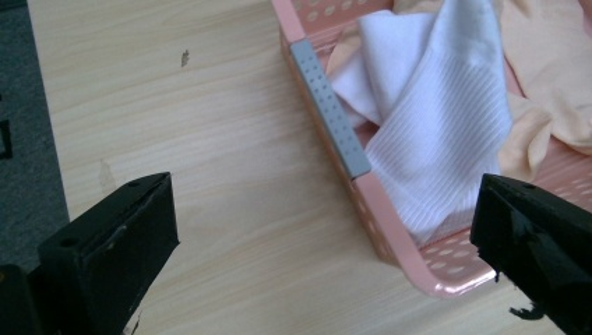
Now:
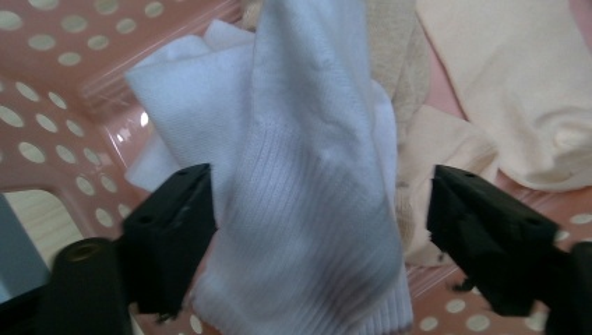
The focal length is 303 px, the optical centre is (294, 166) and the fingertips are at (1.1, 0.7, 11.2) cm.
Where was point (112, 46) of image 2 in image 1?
[333, 15]
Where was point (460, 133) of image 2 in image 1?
[524, 105]
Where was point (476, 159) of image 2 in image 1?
[537, 124]
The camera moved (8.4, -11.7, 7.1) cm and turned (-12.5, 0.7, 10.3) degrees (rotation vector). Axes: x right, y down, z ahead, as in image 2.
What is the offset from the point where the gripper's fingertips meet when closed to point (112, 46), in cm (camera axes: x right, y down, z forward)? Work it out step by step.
Same point in image 1: (333, 15)
Lens distortion: small
Without the rotation = (333, 15) rotated by (12.5, -0.7, -10.3) degrees = (297, -84)
Shift in x = 297 - 112 = 185 px
Pixels from centre = 297 - 294 = 3 px
Depth = (focal length * move right - pixels from centre * move ahead) / shift = (303 * 8.4 - 3 * 7.1) / 185 = (2545.2 - 21.3) / 185 = 2523.9 / 185 = 13.6 cm
Right of the camera = (x - centre x) * depth / focal length = (112 - 294) * 13.6 / 303 = -8.2 cm
Down from the camera = (y - centre y) * depth / focal length = (46 - 166) * 13.6 / 303 = -5.4 cm
From the fingertips = (right, down, depth) - fingertips = (-8.2, -5.4, 13.6) - (1.1, 0.7, 11.2) = (-9.3, -6.1, 2.4) cm
If I closed now, would that point be between the fingertips? no
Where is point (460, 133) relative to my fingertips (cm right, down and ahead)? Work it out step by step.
Same point in image 1: (524, 105)
Lens distortion: small
Without the rotation = (524, 105) rotated by (12.5, -0.7, -10.3) degrees = (516, -12)
Shift in y = -12 - 133 = -145 px
Pixels from centre = -12 - 166 = -178 px
Depth = (focal length * move down - pixels from centre * move ahead) / shift = (303 * (-11.7) - (-178) * 7.1) / (-145) = (-3545.1 - (-1263.8)) / (-145) = -2281.3 / (-145) = 15.7 cm
Right of the camera = (x - centre x) * depth / focal length = (460 - 294) * 15.7 / 303 = 8.6 cm
Down from the camera = (y - centre y) * depth / focal length = (133 - 166) * 15.7 / 303 = -1.7 cm
From the fingertips = (right, down, depth) - fingertips = (8.6, -1.7, 15.7) - (1.1, 0.7, 11.2) = (7.5, -2.4, 4.5) cm
If I closed now, would that point be between the fingertips? no
